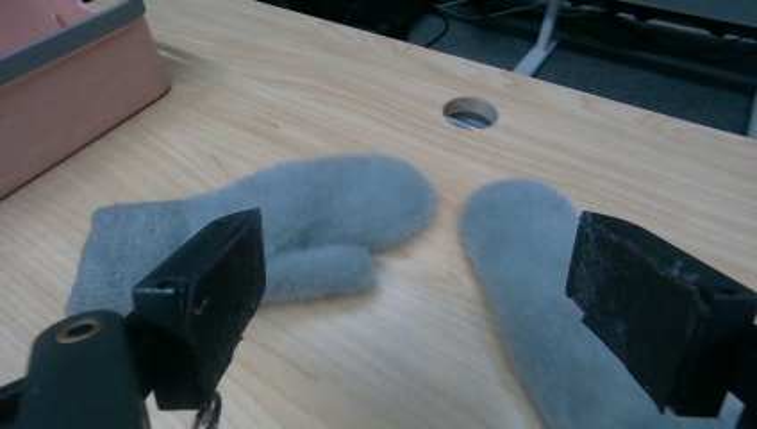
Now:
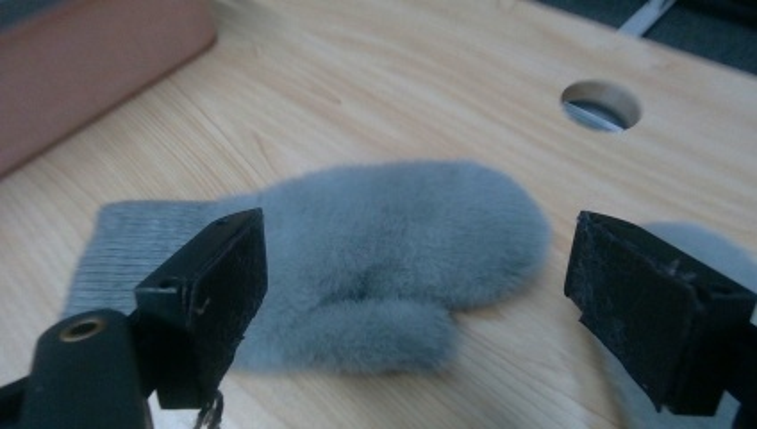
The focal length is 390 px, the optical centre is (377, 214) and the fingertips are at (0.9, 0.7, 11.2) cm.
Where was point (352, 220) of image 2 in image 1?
[293, 195]
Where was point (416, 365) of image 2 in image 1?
[349, 287]
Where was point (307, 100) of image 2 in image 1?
[252, 127]
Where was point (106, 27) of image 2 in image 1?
[82, 80]
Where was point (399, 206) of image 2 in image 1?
[326, 183]
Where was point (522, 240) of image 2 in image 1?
[414, 199]
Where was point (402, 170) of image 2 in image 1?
[327, 161]
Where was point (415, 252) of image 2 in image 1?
[340, 213]
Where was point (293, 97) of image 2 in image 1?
[240, 126]
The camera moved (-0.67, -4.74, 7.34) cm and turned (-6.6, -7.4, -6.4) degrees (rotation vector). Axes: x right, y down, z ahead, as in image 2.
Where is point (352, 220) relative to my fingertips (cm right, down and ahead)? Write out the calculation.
Same point in image 1: (293, 195)
Lens distortion: small
Corrected for the turn = (293, 195) rotated by (6.6, 7.4, 6.4) degrees = (349, 144)
Shift in y = 144 - 220 = -76 px
Pixels from centre = 144 - 214 = -70 px
Depth = (focal length * move down - pixels from centre * move ahead) / shift = (390 * (-4.74) - (-70) * 7.34) / (-76) = (-1848.6 - (-513.8)) / (-76) = -1334.8 / (-76) = 17.6 cm
Right of the camera = (x - centre x) * depth / focal length = (352 - 377) * 17.6 / 390 = -1.1 cm
Down from the camera = (y - centre y) * depth / focal length = (220 - 214) * 17.6 / 390 = 0.3 cm
From the fingertips = (right, down, depth) - fingertips = (-1.1, 0.3, 17.6) - (0.9, 0.7, 11.2) = (-2.0, -0.4, 6.4) cm
Between the fingers? no
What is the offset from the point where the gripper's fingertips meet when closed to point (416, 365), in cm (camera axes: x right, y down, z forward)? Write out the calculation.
Same point in image 1: (349, 287)
Lens distortion: small
Corrected for the turn = (349, 287) rotated by (6.6, 7.4, 6.4) degrees = (394, 241)
Shift in y = 241 - 365 = -124 px
Pixels from centre = 241 - 214 = 27 px
Depth = (focal length * move down - pixels from centre * move ahead) / shift = (390 * (-4.74) - 27 * 7.34) / (-124) = (-1848.6 - 198.18) / (-124) = -2046.78 / (-124) = 16.5 cm
Right of the camera = (x - centre x) * depth / focal length = (416 - 377) * 16.5 / 390 = 1.6 cm
Down from the camera = (y - centre y) * depth / focal length = (365 - 214) * 16.5 / 390 = 6.4 cm
From the fingertips = (right, down, depth) - fingertips = (1.6, 6.4, 16.5) - (0.9, 0.7, 11.2) = (0.7, 5.7, 5.3) cm
Between the fingers? no
